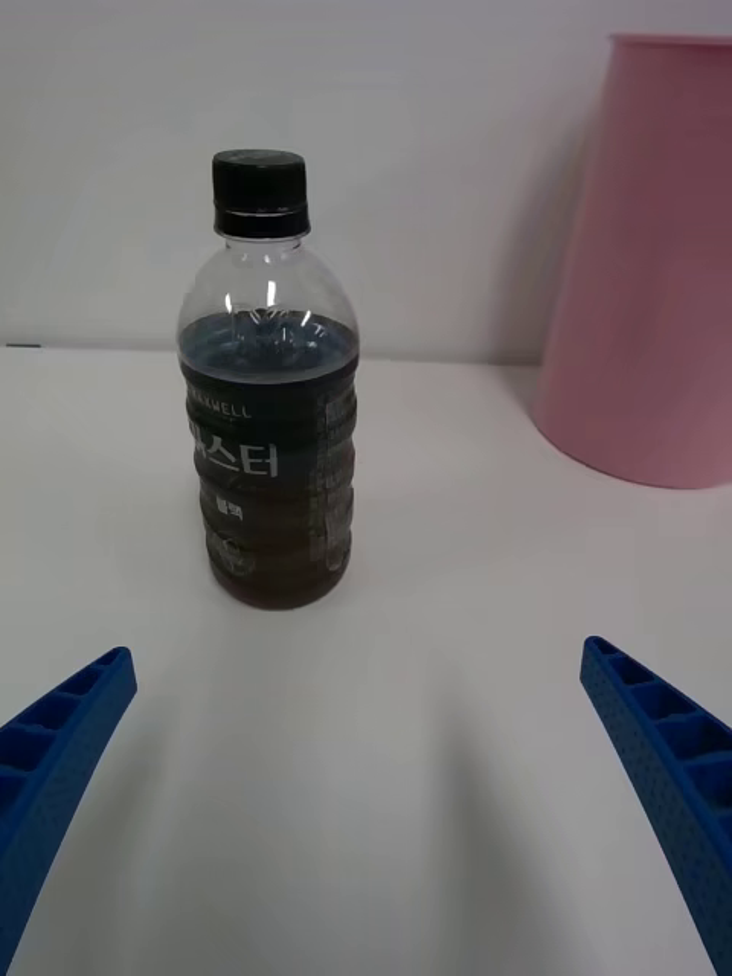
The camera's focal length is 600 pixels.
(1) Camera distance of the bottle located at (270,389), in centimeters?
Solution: I'd say 20.5 centimeters.
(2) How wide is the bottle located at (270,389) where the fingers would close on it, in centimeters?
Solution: That'd be about 6.2 centimeters.
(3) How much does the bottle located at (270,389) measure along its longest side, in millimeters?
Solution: Around 184 millimeters, longest side.
